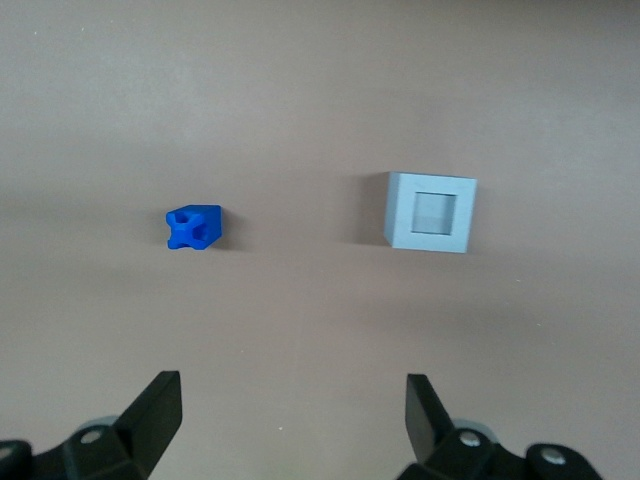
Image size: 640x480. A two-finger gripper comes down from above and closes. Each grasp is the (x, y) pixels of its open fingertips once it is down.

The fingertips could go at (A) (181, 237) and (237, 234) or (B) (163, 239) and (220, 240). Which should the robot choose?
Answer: B

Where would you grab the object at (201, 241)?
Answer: [[161, 215], [219, 244]]

